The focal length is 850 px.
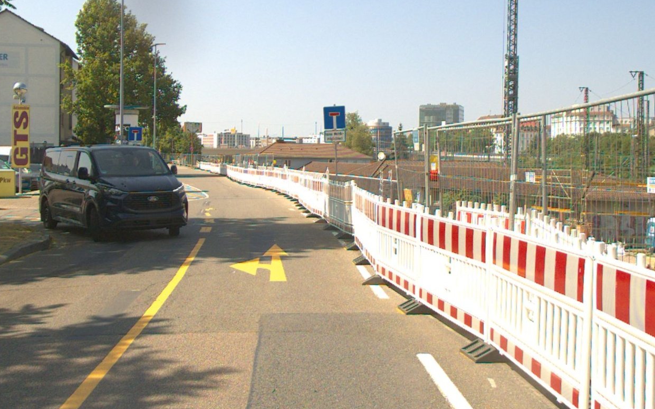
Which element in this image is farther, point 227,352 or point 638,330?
point 227,352

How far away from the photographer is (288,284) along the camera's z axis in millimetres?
11219

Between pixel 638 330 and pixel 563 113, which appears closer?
pixel 638 330

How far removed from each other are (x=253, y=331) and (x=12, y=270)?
679 cm

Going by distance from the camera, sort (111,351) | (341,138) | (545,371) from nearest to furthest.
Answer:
(545,371), (111,351), (341,138)

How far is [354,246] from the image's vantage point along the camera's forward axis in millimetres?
15654

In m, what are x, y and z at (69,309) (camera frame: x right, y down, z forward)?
(-2.91, 1.13, 9.57)

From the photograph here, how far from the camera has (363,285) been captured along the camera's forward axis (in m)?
11.1

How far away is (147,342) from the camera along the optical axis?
24.7ft

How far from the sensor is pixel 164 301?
9.98m

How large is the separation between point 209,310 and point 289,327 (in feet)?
4.08

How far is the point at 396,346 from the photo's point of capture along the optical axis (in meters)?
7.43

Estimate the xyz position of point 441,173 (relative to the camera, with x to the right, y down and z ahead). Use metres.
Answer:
(1.51, -0.40, 11.36)

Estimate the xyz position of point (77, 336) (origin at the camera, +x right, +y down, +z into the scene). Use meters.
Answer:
(-2.34, 1.17, 7.94)

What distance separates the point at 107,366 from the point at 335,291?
170 inches

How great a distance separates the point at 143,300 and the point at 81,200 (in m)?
9.16

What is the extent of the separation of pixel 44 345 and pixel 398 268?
4383 millimetres

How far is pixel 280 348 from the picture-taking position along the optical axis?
729cm

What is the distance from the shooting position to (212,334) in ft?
26.4

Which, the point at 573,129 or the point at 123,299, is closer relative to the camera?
the point at 573,129

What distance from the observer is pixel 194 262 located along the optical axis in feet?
45.7

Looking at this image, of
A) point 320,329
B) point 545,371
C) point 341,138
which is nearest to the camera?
point 545,371

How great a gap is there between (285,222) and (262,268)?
29.8ft
